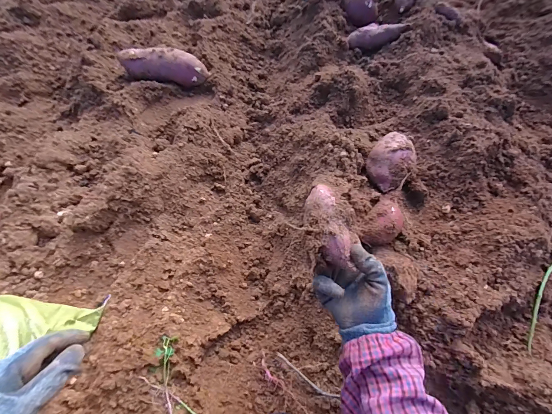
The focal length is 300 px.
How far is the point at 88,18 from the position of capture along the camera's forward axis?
1.425 m

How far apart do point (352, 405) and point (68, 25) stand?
1.817 m

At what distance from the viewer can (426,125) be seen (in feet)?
2.705

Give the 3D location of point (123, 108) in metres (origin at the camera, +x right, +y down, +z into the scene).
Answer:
(-0.491, -0.317, 0.951)

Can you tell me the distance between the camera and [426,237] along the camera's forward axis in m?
0.650

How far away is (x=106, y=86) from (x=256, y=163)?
590 mm

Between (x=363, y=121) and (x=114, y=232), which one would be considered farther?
(x=363, y=121)

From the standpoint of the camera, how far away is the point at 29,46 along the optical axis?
1269 millimetres

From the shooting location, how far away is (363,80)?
938 millimetres

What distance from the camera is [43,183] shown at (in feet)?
2.620

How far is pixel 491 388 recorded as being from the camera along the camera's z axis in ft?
1.676

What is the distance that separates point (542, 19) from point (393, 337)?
4.357 ft

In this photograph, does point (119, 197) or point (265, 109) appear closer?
point (119, 197)

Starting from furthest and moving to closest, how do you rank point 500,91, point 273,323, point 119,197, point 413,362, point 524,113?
point 524,113, point 500,91, point 119,197, point 273,323, point 413,362

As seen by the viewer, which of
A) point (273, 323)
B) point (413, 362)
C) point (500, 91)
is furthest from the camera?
point (500, 91)

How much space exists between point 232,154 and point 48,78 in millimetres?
957

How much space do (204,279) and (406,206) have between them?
52.9 centimetres

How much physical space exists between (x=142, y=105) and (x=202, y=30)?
415 mm

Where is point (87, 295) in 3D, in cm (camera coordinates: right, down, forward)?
(-46.5, 21.9, 72.9)

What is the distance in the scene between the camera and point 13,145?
105.5cm

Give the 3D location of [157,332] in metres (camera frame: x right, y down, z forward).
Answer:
(-0.251, 0.266, 0.624)

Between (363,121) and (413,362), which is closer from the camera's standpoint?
(413,362)

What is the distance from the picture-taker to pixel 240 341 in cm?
69.2
